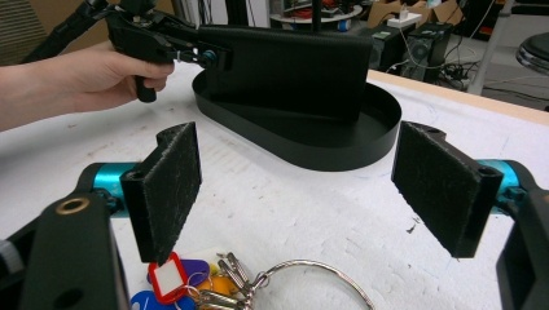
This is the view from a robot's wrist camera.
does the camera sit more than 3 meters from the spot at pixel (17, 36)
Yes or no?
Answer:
no
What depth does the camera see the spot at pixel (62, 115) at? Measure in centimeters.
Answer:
41.3
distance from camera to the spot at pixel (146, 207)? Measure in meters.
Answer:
0.071
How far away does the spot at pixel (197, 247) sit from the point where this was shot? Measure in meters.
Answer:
0.221
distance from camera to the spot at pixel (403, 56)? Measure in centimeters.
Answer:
156.1
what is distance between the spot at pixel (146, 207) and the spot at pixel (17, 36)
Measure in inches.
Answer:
75.6
